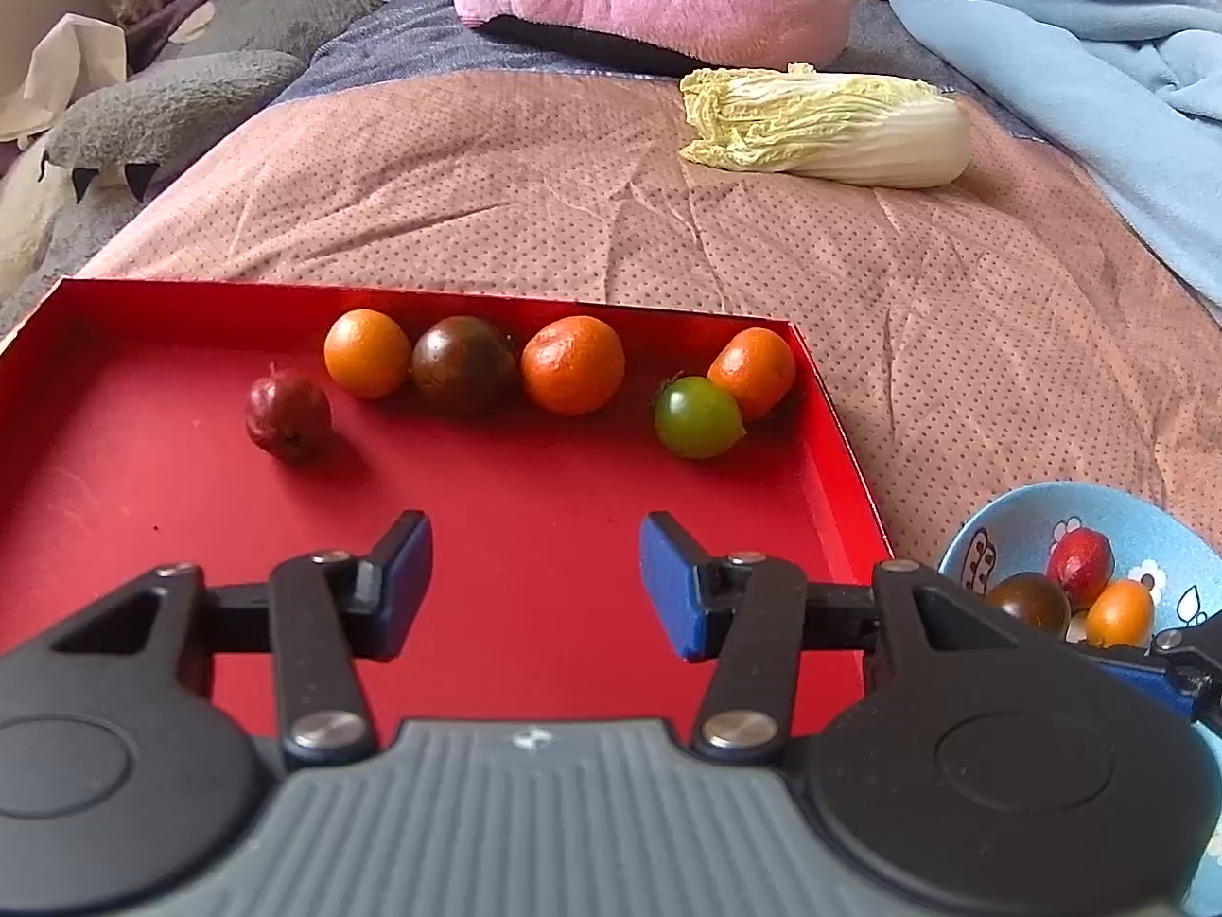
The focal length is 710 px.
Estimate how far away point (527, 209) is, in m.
0.385
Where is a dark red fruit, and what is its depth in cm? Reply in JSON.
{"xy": [286, 408], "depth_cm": 23.2}
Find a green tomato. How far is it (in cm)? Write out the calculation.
Position in the image: (695, 412)
Endpoints: (683, 377), (710, 457)
Size in pixels = sqrt((710 - 683)**2 + (457 - 377)**2) = 84 px
Actual size ~ 3.1 cm
Distance = focal length * actual size / size in pixels = 710 * 3.1 / 84 = 26.2 cm
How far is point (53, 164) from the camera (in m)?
0.675
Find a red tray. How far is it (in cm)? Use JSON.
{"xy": [96, 459], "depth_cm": 23.5}
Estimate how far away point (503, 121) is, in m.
0.458
